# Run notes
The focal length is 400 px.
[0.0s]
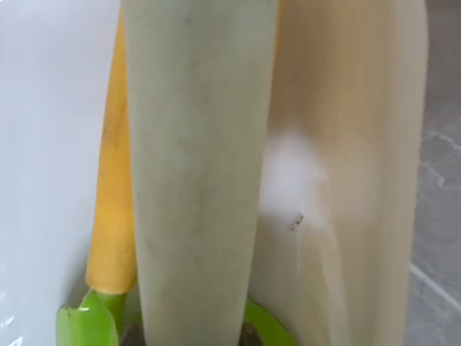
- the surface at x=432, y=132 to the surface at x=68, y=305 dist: 0.157 m
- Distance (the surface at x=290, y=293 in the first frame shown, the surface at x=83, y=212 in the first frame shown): 0.087 m
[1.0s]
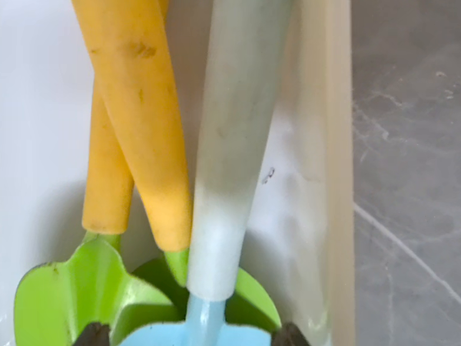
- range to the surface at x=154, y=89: 0.119 m
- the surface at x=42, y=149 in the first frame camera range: 0.159 m
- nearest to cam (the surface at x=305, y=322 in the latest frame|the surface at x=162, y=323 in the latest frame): The surface at x=162, y=323 in the latest frame
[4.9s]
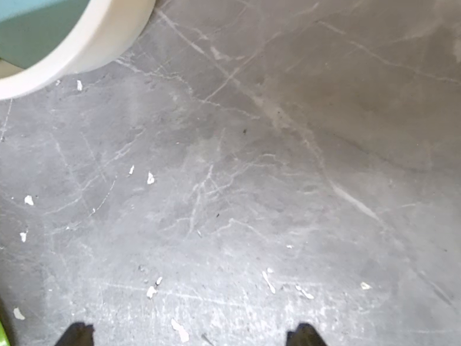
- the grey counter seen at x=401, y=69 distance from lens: 0.161 m
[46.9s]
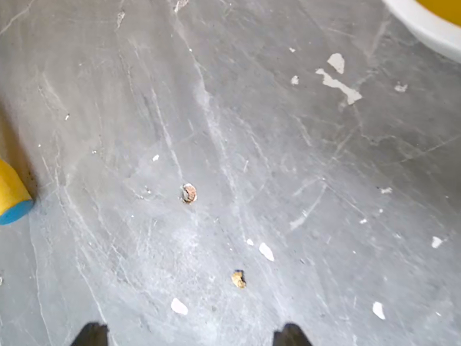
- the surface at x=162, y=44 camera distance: 0.230 m
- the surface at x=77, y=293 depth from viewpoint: 0.257 m
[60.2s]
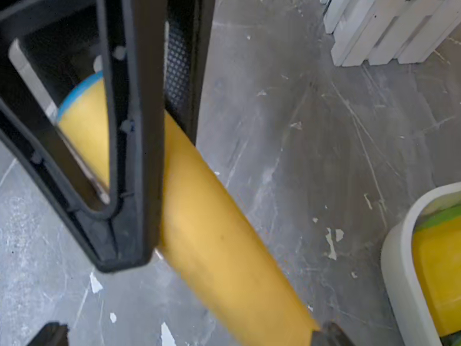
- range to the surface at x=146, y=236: 0.100 m
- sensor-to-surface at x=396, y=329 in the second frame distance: 0.181 m
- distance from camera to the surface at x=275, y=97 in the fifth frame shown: 0.386 m
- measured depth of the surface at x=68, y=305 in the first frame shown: 0.171 m
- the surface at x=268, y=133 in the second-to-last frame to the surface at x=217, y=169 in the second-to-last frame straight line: 0.033 m
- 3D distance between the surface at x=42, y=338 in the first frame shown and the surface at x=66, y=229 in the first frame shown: 0.049 m
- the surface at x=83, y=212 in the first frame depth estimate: 0.163 m
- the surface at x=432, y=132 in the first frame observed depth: 0.150 m
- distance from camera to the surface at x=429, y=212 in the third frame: 0.170 m
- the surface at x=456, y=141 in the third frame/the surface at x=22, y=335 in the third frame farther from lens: The surface at x=22, y=335 in the third frame
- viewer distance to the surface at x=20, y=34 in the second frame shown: 0.161 m
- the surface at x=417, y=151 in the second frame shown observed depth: 0.169 m
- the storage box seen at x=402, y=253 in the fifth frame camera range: 0.293 m
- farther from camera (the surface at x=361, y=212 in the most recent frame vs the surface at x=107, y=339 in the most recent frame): The surface at x=361, y=212 in the most recent frame
